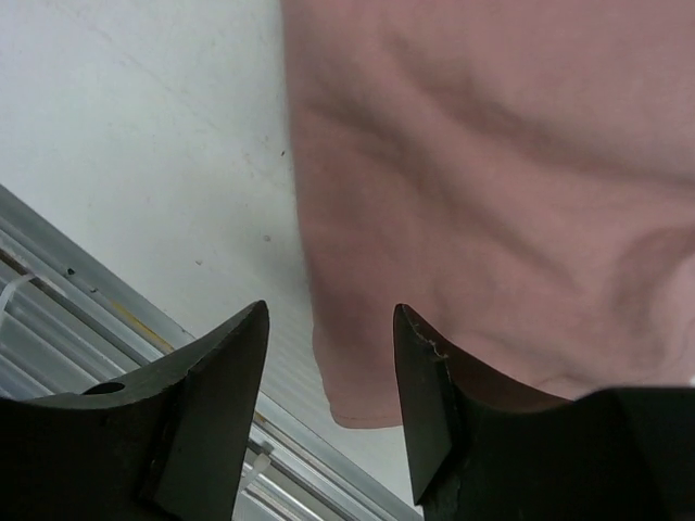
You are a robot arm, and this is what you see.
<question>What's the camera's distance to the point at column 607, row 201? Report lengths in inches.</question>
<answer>The distance from the camera to the point at column 607, row 201 is 6.3 inches.</answer>
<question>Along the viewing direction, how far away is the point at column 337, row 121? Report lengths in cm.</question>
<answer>The depth of the point at column 337, row 121 is 16.7 centimeters.</answer>
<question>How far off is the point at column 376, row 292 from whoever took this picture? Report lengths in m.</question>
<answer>The camera is separated from the point at column 376, row 292 by 0.189 meters.</answer>
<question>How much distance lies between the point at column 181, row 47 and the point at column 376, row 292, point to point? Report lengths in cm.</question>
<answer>Going straight from the point at column 181, row 47 to the point at column 376, row 292 covers 12.9 centimeters.</answer>
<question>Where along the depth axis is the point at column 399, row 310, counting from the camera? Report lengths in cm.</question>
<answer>In this image, the depth of the point at column 399, row 310 is roughly 15.2 centimeters.</answer>
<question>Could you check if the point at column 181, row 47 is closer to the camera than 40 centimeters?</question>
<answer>yes</answer>
